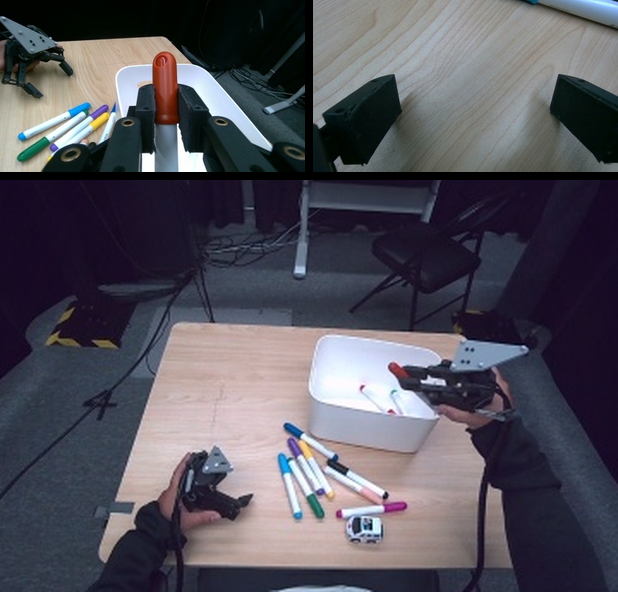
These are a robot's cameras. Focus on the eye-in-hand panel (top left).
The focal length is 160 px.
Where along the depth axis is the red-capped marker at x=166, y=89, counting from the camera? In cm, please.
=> About 9.7 cm from the camera.
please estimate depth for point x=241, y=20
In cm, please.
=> Estimated at 134.1 cm.
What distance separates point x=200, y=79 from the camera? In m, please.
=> Approximately 0.319 m.
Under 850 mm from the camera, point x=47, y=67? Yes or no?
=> Yes
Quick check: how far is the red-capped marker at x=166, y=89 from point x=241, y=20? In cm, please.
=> I get 156.7 cm.
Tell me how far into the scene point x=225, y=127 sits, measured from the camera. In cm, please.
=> Close to 6.6 cm.
